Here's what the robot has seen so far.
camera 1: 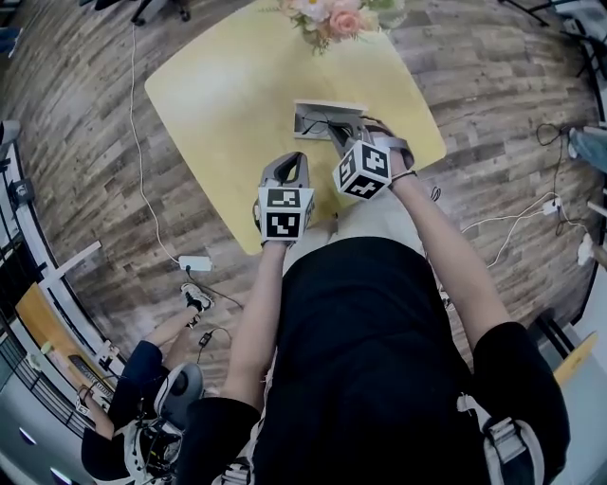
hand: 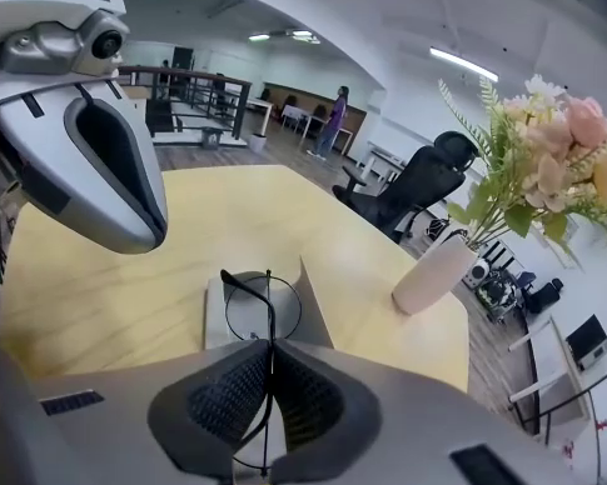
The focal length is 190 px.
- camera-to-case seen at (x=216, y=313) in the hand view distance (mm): 140
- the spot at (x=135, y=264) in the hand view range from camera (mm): 151
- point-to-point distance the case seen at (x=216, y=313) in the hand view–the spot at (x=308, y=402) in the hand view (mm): 104
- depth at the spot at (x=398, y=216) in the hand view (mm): 1179
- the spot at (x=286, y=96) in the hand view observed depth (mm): 5052
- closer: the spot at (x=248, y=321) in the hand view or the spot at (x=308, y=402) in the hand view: spot at (x=308, y=402) in the hand view
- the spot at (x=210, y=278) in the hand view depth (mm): 183
